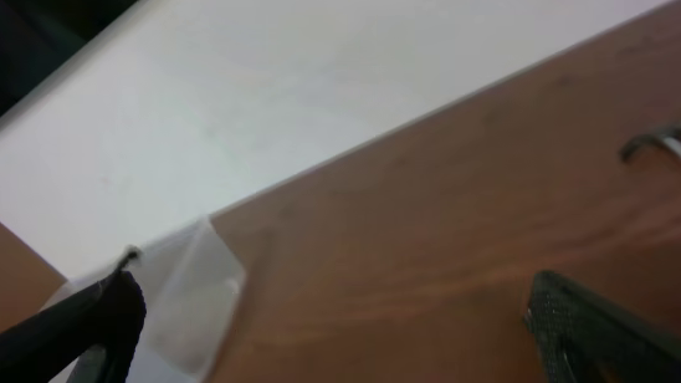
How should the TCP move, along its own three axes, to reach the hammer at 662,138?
right 27.2 cm / down 5.2 cm / forward 23.7 cm

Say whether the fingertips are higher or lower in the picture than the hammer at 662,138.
lower

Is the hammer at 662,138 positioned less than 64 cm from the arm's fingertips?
yep

